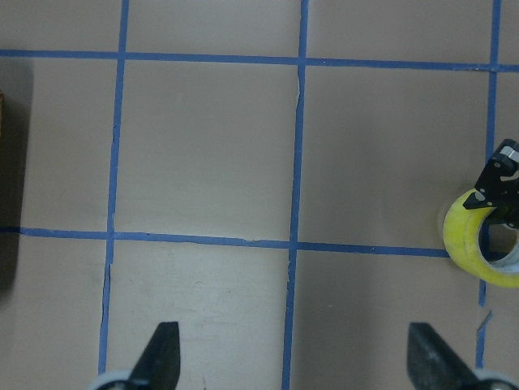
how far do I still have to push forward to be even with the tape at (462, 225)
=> Approx. 255 millimeters
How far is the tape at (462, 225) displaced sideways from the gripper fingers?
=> 210 millimeters right
